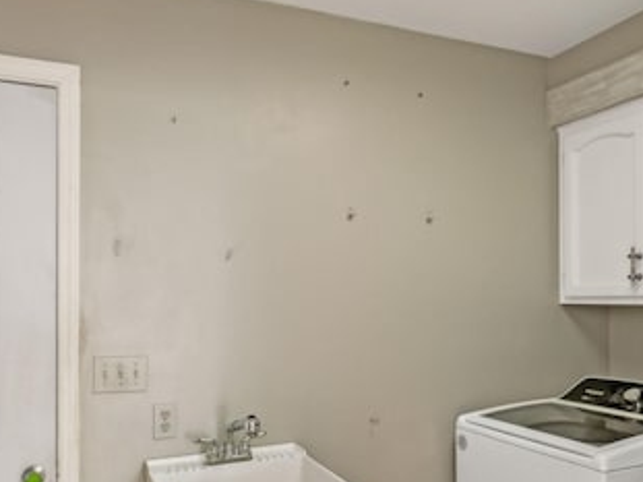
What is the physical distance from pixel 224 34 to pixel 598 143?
142 centimetres

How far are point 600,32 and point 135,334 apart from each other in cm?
200

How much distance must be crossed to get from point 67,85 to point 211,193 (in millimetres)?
512

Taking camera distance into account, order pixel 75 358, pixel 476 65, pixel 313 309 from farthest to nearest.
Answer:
pixel 476 65 → pixel 313 309 → pixel 75 358

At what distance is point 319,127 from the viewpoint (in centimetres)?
215

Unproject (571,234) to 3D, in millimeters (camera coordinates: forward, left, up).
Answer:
(2424, -999, 14)

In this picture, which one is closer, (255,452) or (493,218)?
(255,452)

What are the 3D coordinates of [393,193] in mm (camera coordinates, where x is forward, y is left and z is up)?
(2246, -266, 164)

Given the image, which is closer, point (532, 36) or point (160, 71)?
point (160, 71)

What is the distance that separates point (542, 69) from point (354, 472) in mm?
1803

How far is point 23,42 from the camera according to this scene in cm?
180

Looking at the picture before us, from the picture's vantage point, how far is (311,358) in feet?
6.71

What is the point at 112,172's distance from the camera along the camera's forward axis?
1.85 metres

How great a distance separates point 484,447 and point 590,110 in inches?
52.1

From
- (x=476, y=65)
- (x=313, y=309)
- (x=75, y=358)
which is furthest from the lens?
(x=476, y=65)

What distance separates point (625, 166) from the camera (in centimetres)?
220

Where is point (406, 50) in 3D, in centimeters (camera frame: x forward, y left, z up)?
(233, -31, 69)

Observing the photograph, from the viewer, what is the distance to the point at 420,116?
2.33m

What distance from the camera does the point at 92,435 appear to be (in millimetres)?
1734

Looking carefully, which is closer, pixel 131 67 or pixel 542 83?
pixel 131 67

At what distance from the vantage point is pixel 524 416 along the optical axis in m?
2.08

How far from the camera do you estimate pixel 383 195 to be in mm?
2229

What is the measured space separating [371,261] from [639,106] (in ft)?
3.49
